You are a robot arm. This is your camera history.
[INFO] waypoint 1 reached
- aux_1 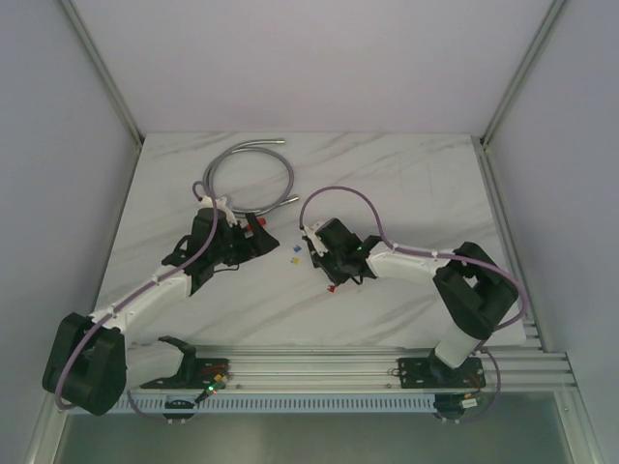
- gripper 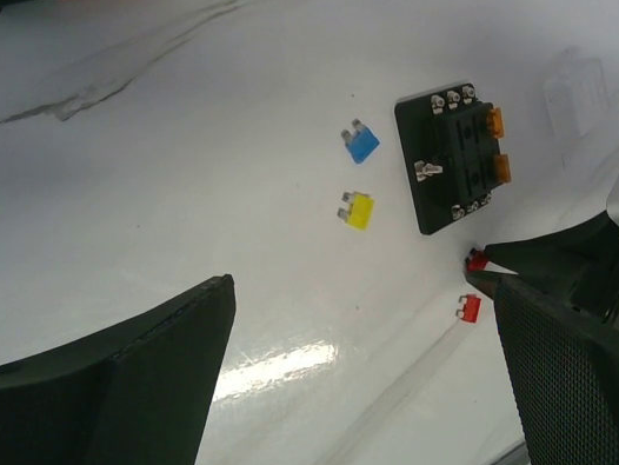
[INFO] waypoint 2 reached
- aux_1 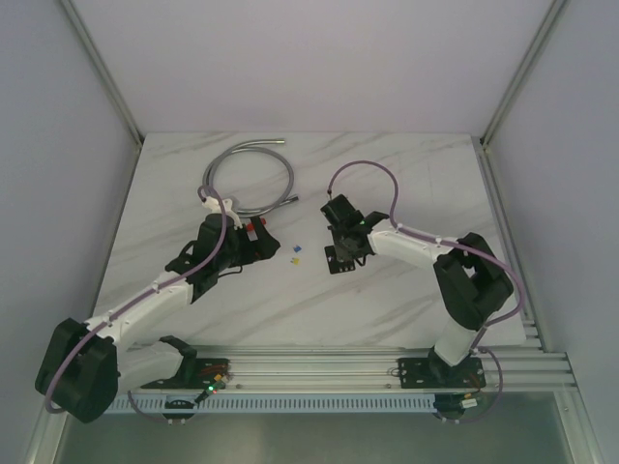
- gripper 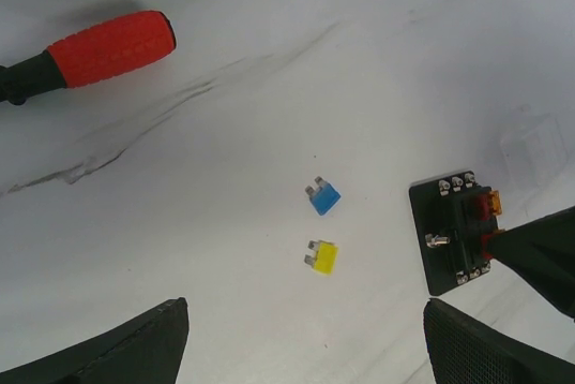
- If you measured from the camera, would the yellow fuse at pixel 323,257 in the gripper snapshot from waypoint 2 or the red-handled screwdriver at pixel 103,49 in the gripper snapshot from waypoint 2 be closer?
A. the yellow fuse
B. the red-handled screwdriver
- B
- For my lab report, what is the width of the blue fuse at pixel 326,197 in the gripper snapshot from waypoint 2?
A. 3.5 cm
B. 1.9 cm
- B
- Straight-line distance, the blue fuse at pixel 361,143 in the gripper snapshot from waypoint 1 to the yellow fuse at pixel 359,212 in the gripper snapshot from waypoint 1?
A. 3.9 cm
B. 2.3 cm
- A
